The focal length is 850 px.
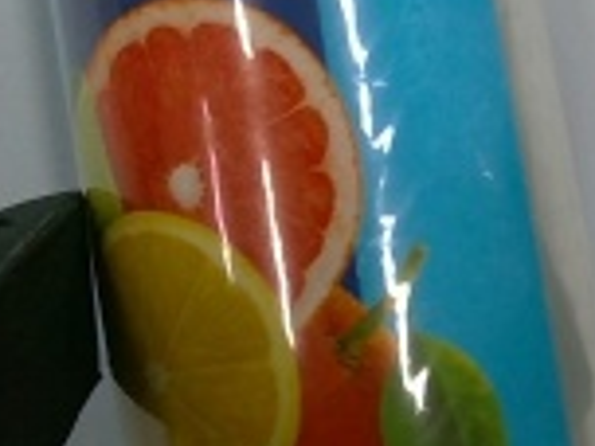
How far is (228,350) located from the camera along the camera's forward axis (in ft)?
0.28

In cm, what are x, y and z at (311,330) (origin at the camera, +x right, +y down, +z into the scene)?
(0.1, 1.0, 8.2)

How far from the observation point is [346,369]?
0.08 m

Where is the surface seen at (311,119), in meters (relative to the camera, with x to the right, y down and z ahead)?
(0.001, -0.010, 0.082)

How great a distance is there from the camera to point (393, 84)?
8.3 cm

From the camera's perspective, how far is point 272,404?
3.25 inches

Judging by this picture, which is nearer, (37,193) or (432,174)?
(432,174)

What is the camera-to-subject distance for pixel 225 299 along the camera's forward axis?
0.08m

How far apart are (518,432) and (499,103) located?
3.3cm

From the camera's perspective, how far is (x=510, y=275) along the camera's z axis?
84 millimetres

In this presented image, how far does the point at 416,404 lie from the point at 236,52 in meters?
0.04

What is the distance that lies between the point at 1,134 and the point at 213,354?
0.212 ft

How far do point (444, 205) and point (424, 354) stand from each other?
0.57 inches

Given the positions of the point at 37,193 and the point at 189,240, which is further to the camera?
the point at 37,193

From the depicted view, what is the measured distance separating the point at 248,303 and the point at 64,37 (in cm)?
3.1

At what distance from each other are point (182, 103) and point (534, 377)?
4.4cm

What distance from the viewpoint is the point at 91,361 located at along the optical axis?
0.09m

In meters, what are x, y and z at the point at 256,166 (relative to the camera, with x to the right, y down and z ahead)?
(-0.004, -0.006, 0.083)

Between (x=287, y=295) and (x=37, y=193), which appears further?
(x=37, y=193)

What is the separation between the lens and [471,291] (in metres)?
0.08

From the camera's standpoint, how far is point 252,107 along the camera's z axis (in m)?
0.08
